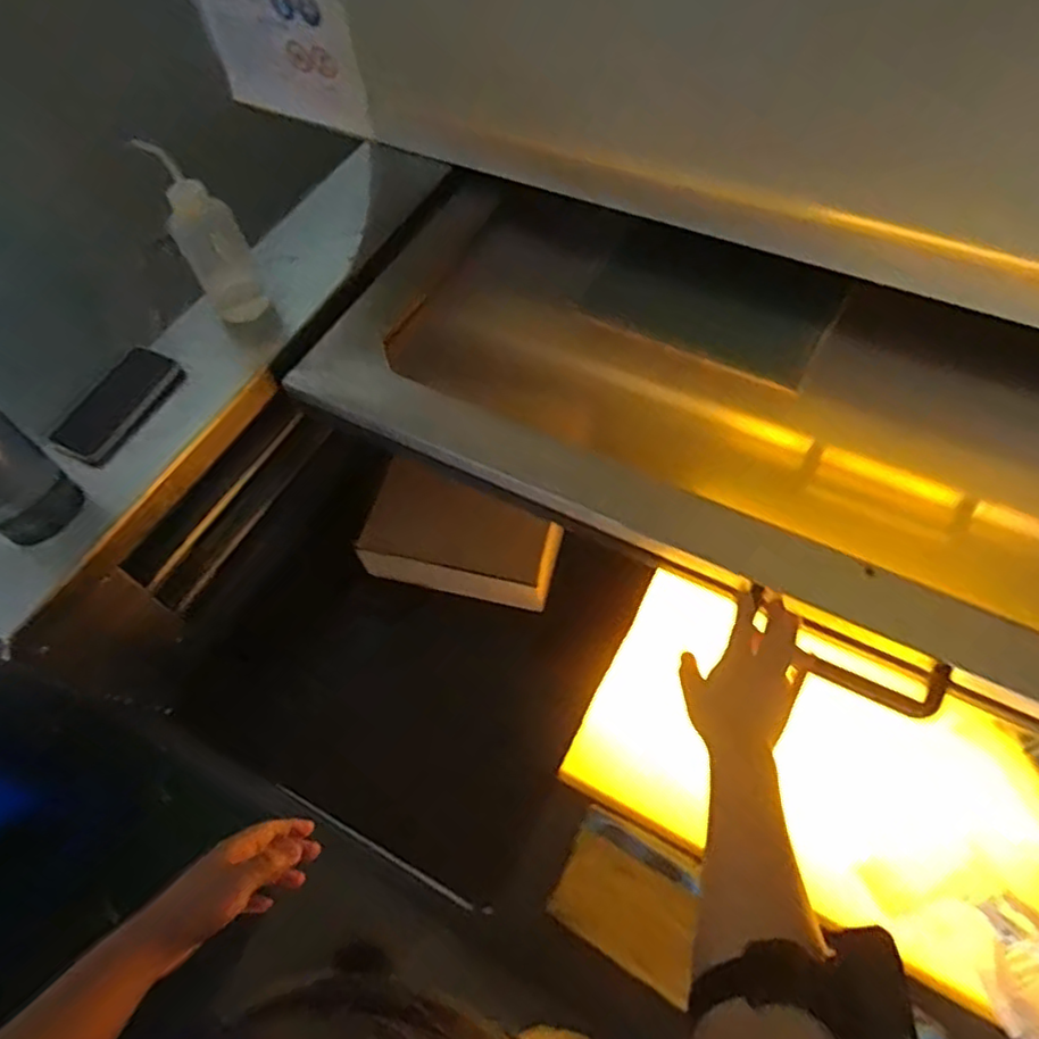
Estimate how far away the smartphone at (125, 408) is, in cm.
81.6
